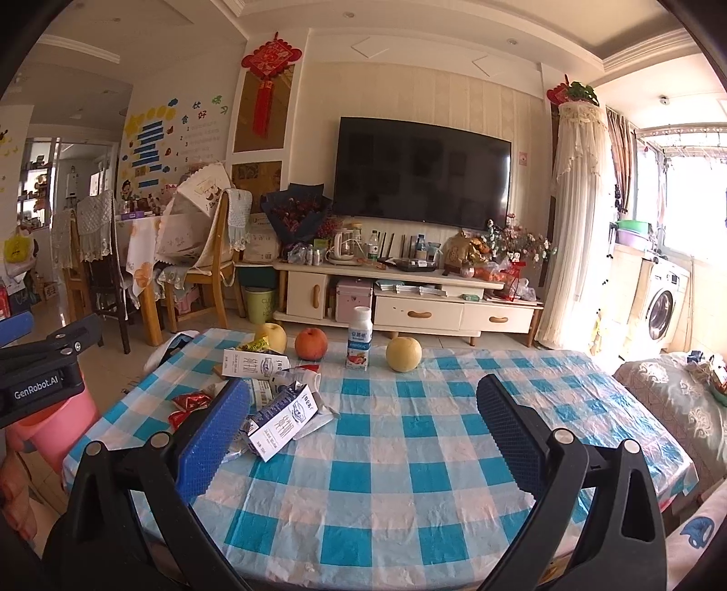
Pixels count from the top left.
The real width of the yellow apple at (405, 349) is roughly 8 centimetres.
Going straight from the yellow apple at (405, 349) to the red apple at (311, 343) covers 21 centimetres.
